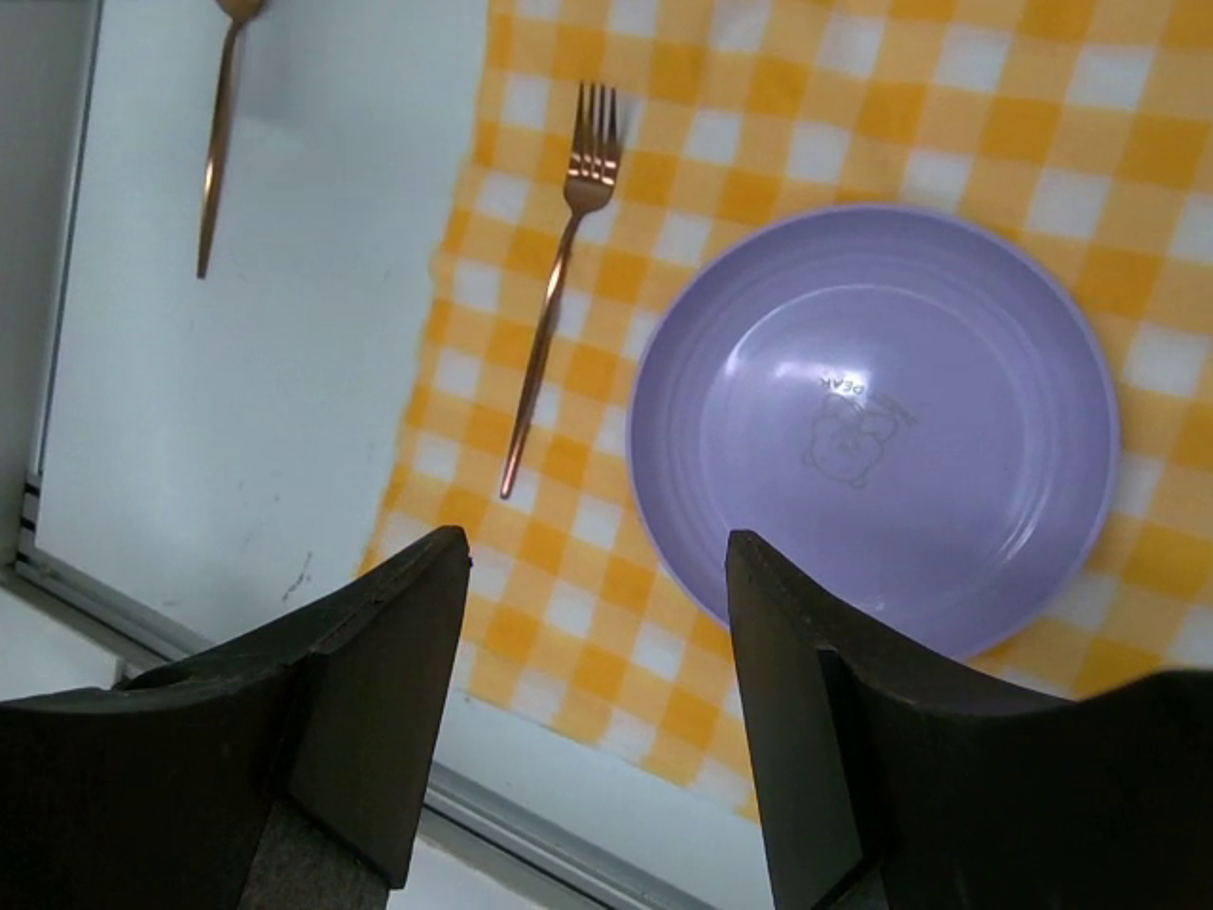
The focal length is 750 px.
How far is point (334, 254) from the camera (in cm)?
44.9
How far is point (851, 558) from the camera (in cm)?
33.4
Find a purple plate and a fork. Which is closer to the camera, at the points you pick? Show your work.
Purple plate: at (874, 389), depth ~ 32.8 cm
Fork: at (592, 171), depth ~ 37.6 cm
Comparison: 32.8 < 37.6
Closer to the camera: purple plate
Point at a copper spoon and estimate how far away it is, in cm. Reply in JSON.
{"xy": [213, 188], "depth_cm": 48.4}
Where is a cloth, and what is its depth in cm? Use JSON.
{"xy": [1047, 122], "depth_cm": 30.0}
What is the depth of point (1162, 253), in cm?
28.8
